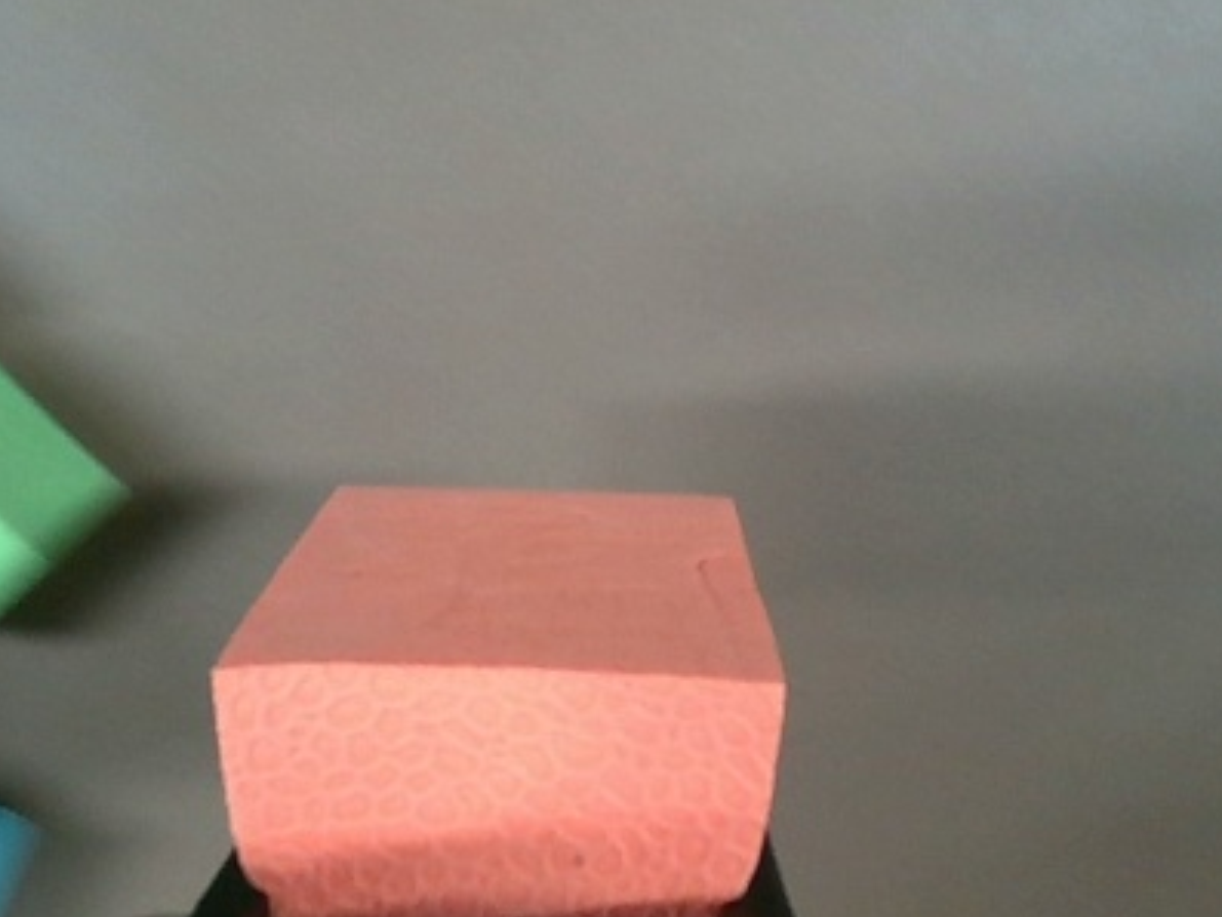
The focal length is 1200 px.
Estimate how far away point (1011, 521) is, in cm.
33.1
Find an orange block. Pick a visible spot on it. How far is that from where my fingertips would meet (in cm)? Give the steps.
Where the fingertips would meet: pixel (510, 901), depth ≈ 16.4 cm
Orange block: pixel (497, 706), depth ≈ 12.3 cm
Forward = object depth − fingertip depth = 12.3 − 16.4 = -4.1 cm
Right of the fingertips ≈ 0.1 cm
Down from the fingertips ≈ -3.6 cm
Distance = √(forward² + right² + down²) = √((-4.1)² + 0.1² + (-3.6)²) = 5.5 cm
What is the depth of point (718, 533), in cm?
16.7
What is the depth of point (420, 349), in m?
0.310
